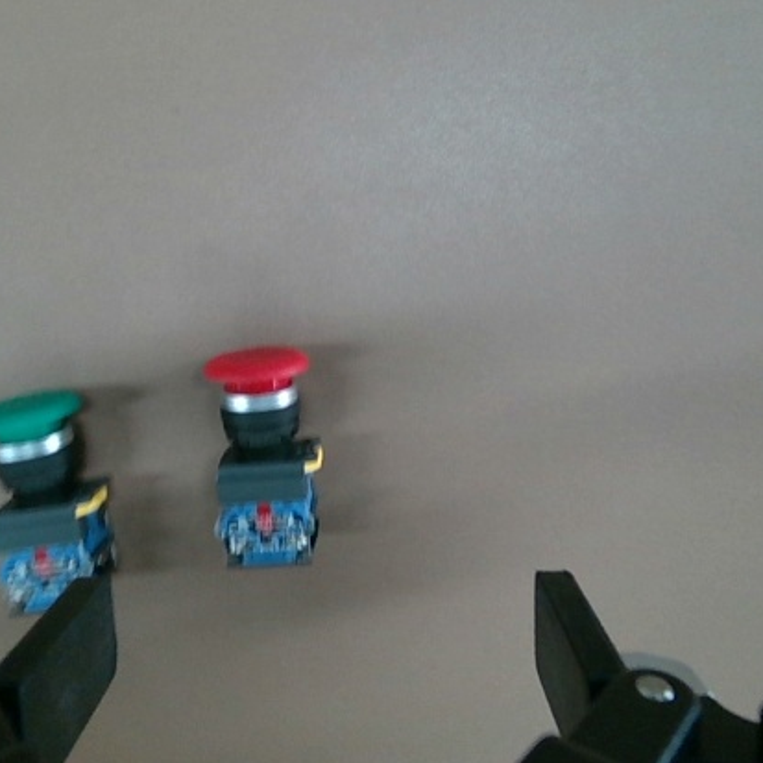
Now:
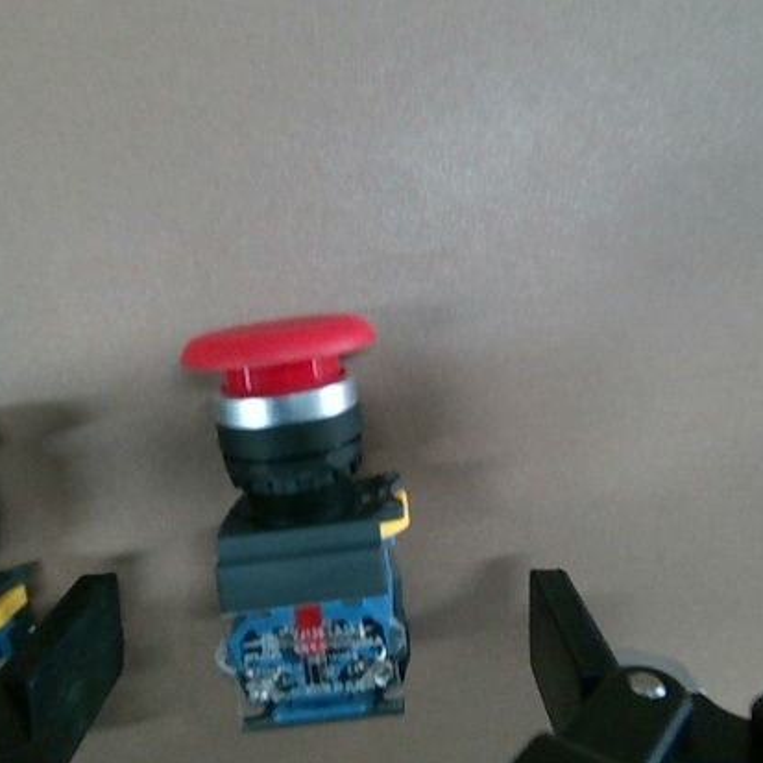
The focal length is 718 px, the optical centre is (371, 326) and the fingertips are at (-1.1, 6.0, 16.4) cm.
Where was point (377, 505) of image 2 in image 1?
[304, 455]
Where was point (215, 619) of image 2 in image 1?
[211, 512]
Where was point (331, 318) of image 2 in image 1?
[286, 352]
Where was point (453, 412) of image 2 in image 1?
[353, 405]
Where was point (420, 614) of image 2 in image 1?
[327, 516]
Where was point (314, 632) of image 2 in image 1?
[266, 518]
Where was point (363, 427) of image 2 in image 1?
[300, 412]
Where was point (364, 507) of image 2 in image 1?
[297, 455]
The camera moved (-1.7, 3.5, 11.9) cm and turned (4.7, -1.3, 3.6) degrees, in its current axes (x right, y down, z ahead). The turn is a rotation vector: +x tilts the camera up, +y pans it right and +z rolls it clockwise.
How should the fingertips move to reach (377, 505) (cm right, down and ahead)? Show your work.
Match in image 1: (304, 455)
Lens distortion: small
With the camera's turn undone = (304, 455) rotated by (-4.7, 1.3, -3.6) degrees = (330, 520)
Disparity in x = 330 - 377 = -47 px
Pixels from centre = 330 - 371 = -41 px
Depth = (focal length * move right - pixels from centre * move ahead) / disparity = (718 * (-1.7) - (-41) * 11.9) / (-47) = (-1220.6 - (-487.9)) / (-47) = -732.7 / (-47) = 15.6 cm
Right of the camera = (x - centre x) * depth / focal length = (377 - 371) * 15.6 / 718 = 0.1 cm
Down from the camera = (y - centre y) * depth / focal length = (505 - 326) * 15.6 / 718 = 3.9 cm
Offset = (right, down, depth) - fingertips = (0.1, 3.9, 15.6) - (-1.1, 6.0, 16.4) = (1.2, -2.1, -0.8) cm
Would the fingertips close on that exact spot? no
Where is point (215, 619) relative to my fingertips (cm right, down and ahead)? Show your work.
Match in image 1: (211, 512)
Lens distortion: small
With the camera's turn undone = (211, 512) rotated by (-4.7, 1.3, -3.6) degrees = (238, 585)
Disparity in y = 585 - 619 = -34 px
Pixels from centre = 585 - 326 = 259 px
Depth = (focal length * move down - pixels from centre * move ahead) / disparity = (718 * 3.5 - 259 * 11.9) / (-34) = (2513 - 3082.1) / (-34) = -569.1 / (-34) = 16.7 cm
Right of the camera = (x - centre x) * depth / focal length = (215 - 371) * 16.7 / 718 = -3.6 cm
Down from the camera = (y - centre y) * depth / focal length = (619 - 326) * 16.7 / 718 = 6.8 cm
Offset = (right, down, depth) - fingertips = (-3.6, 6.8, 16.7) - (-1.1, 6.0, 16.4) = (-2.5, 0.8, 0.3) cm
Would the fingertips close on that exact spot? maybe
